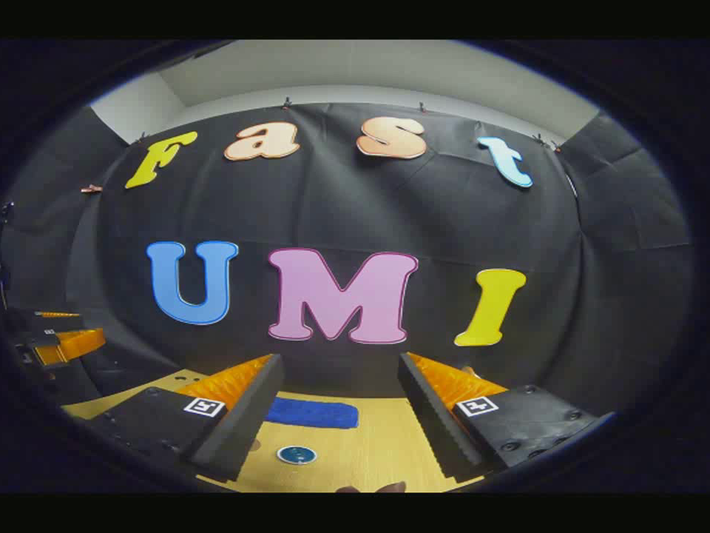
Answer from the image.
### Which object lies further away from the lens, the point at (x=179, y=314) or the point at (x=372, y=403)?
the point at (x=372, y=403)

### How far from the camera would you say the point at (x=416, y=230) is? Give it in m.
approx. 0.560 meters

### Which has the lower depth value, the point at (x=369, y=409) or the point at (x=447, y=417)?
the point at (x=447, y=417)

